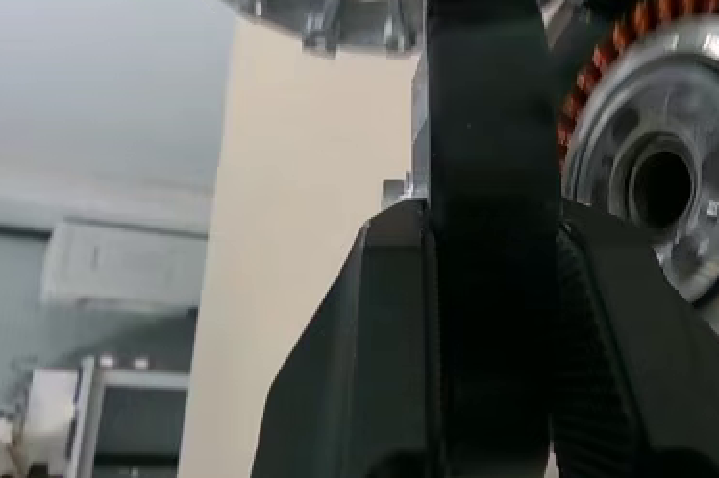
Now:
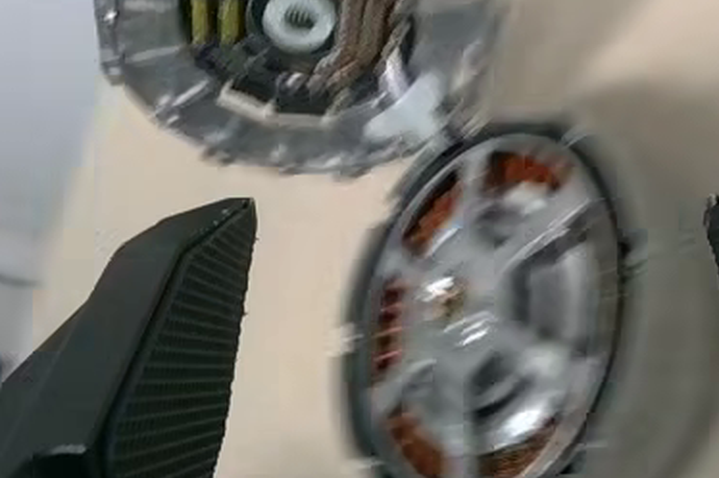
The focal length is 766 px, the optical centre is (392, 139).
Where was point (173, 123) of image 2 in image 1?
[263, 14]
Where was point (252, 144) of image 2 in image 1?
[355, 23]
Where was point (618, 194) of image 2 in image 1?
out of view
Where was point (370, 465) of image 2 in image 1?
hidden
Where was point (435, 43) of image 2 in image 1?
out of view
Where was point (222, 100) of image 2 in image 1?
out of view
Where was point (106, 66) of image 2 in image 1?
out of view
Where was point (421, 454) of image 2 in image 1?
hidden
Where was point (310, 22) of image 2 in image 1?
out of view
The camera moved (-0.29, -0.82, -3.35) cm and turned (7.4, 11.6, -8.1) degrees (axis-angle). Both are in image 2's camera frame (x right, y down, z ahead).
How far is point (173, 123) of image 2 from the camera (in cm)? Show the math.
Match in image 1: (263, 14)
Lens distortion: small
Without the rotation = (263, 14) rotated by (-7.4, -11.6, 8.1) degrees = (112, 81)
Disparity in x = 112 - 173 = -61 px
Pixels from centre = 112 - 392 = -280 px
Depth = (focal length * move right - pixels from centre * move ahead) / disparity = (766 * (-0.29) - (-280) * (-3.35)) / (-61) = (-222.14 - 938) / (-61) = -1160.14 / (-61) = 19.0 cm
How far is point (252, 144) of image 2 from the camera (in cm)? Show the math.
Match in image 1: (355, 23)
Lens distortion: small
Without the rotation = (355, 23) rotated by (-7.4, -11.6, 8.1) degrees = (208, 106)
Disparity in x = 208 - 252 = -44 px
Pixels from centre = 208 - 392 = -184 px
Depth = (focal length * move right - pixels from centre * move ahead) / disparity = (766 * (-0.29) - (-184) * (-3.35)) / (-44) = (-222.14 - 616.4) / (-44) = -838.54 / (-44) = 19.1 cm
